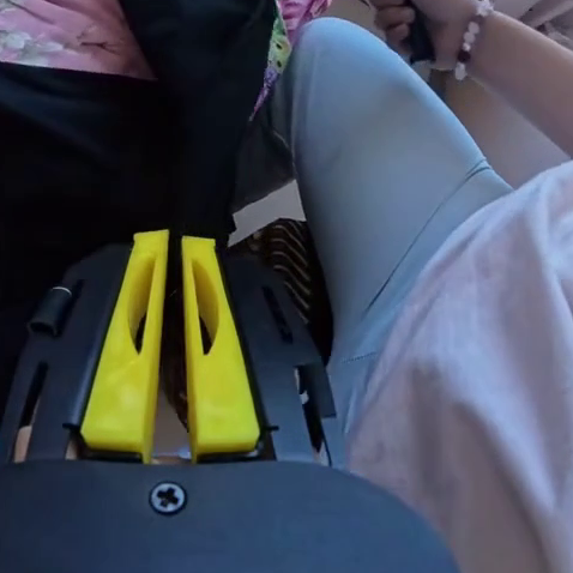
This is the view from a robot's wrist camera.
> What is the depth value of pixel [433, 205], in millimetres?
roughly 270 millimetres
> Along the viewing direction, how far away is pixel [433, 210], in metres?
roughly 0.270 metres
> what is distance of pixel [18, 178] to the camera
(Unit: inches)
roughly 6.2 inches
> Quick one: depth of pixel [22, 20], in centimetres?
roughly 16.1 centimetres
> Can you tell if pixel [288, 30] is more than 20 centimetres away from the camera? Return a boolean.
true
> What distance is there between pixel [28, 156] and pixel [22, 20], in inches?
roughly 5.8 inches
